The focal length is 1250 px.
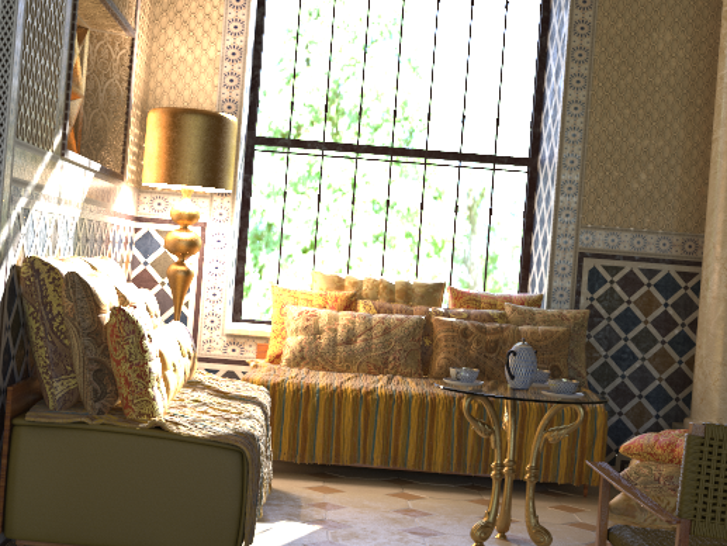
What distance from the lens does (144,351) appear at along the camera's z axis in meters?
6.52

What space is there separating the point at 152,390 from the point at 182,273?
3.59 metres

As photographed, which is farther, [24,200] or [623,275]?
[623,275]

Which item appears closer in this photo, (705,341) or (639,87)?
(705,341)

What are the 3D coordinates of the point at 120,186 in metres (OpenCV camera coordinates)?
(-1.93, -0.69, 9.78)

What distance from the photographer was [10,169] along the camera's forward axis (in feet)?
20.2

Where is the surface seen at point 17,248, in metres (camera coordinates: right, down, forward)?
(-1.82, -0.13, 6.48)

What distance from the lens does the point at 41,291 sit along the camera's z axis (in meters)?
6.53

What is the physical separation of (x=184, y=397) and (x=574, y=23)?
18.0ft

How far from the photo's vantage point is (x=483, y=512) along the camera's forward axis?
29.1 feet

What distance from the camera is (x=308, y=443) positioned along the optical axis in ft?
31.7

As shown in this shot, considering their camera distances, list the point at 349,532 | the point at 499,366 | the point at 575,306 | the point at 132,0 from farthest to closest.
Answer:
the point at 575,306 → the point at 499,366 → the point at 132,0 → the point at 349,532

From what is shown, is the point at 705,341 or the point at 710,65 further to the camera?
the point at 710,65

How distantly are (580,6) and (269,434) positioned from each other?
5.21 meters

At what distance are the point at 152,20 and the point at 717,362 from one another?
18.4 ft

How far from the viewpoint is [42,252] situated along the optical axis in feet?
23.3

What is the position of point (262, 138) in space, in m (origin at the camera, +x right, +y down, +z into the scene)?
(-0.97, -1.29, 11.90)

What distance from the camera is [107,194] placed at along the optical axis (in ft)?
30.2

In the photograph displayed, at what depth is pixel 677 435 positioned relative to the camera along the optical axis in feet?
29.4

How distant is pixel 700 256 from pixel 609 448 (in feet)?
6.15

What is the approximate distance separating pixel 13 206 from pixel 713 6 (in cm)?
716

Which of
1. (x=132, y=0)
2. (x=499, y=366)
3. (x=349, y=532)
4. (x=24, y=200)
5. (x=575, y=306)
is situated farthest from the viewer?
(x=575, y=306)

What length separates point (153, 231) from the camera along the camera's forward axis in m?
10.9
